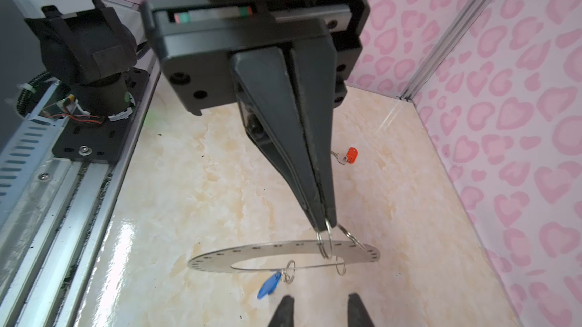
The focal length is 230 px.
Question: Would a depth camera at this viewpoint give the blue-tagged key at pixel 268,286 a greater depth reading than the red-tagged key at pixel 348,156?
Answer: No.

Question: With a gradient filter shading the upper part of the frame, which of the blue-tagged key at pixel 268,286 or the red-tagged key at pixel 348,156 receives heavier shading?
Answer: The red-tagged key.

Question: If the gripper ignored the item closer to the image's bottom edge, which of the red-tagged key at pixel 348,156 or the blue-tagged key at pixel 268,286 would it pick?
Answer: The red-tagged key.

